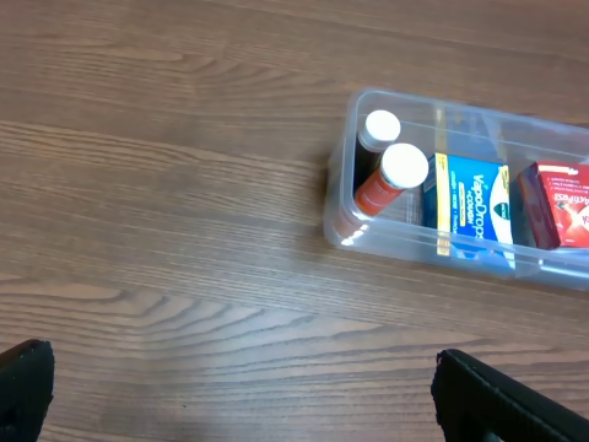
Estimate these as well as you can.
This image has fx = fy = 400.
Query: quick check: the white cap at (405, 163) left or right of the tool tip
Result: Should be right.
Query: From the tips of the fingers, how far forward along the approach axis is the white cap at (405, 163)?
Result: 207 mm along the approach axis.
Query: Is the red box at (577, 225) leftwards compared to the claw?
Result: No
